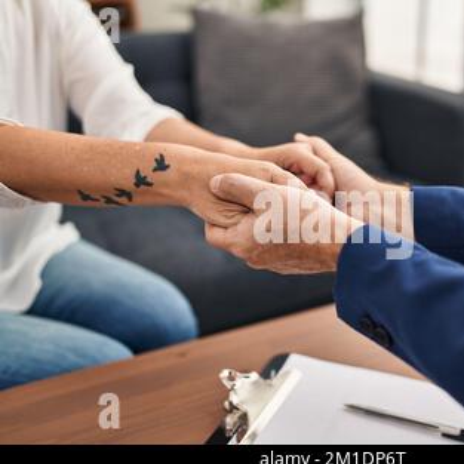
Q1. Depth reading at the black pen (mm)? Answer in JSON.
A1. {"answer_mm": 879}

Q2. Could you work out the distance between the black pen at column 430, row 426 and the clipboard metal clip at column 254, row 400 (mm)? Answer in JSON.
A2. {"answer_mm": 149}

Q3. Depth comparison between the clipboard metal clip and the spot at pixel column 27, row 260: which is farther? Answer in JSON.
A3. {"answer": "spot at pixel column 27, row 260"}

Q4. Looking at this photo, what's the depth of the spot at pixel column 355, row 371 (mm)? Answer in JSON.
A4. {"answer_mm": 960}

